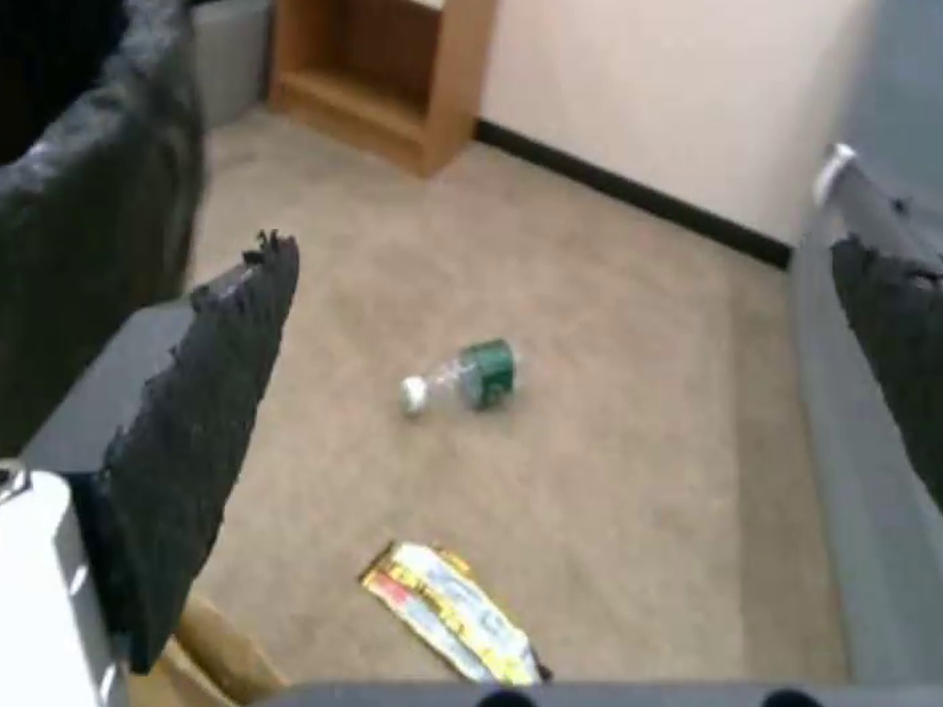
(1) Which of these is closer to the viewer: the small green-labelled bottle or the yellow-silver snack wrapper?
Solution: The yellow-silver snack wrapper
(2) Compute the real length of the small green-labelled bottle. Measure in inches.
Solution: 6.0 in
